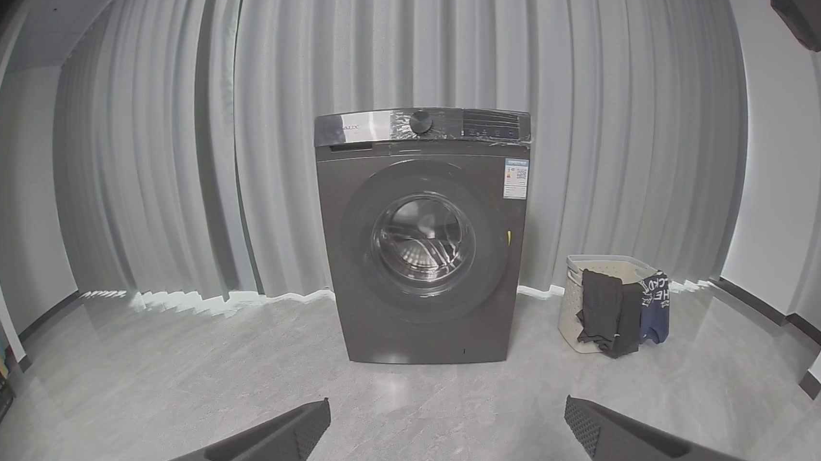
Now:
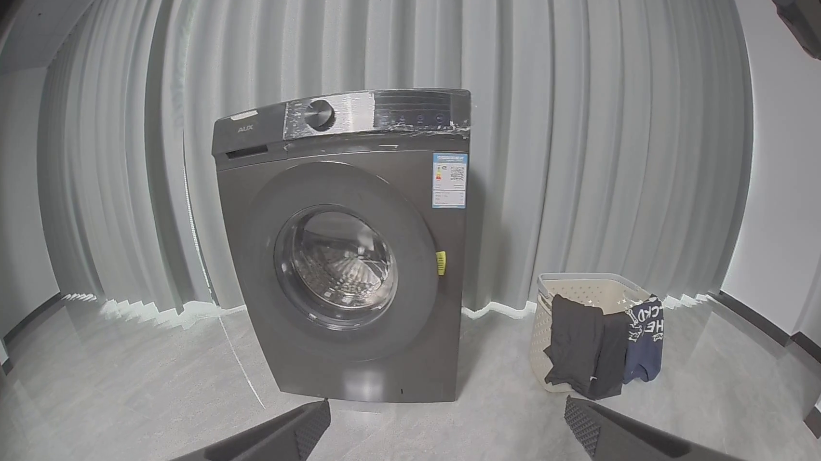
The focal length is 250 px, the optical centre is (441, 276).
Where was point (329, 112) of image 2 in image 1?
[429, 122]
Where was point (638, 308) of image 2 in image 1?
[648, 279]
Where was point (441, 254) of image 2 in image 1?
[508, 233]
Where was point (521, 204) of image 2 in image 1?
[546, 199]
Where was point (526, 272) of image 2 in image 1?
[550, 257]
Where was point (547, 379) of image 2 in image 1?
[579, 339]
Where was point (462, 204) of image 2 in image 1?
[523, 197]
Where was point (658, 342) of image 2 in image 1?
[665, 309]
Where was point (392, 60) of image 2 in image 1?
[440, 73]
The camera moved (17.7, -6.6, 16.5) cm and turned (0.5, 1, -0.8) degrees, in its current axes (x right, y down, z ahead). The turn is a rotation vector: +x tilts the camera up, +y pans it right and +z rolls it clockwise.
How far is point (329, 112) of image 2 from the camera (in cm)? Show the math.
Same point in image 1: (429, 122)
Lens distortion: too large to triangulate
Depth by eye ≈ 39.9 cm
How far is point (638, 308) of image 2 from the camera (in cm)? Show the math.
Same point in image 1: (648, 279)
Lens distortion: too large to triangulate
Depth by eye ≈ 63.1 cm
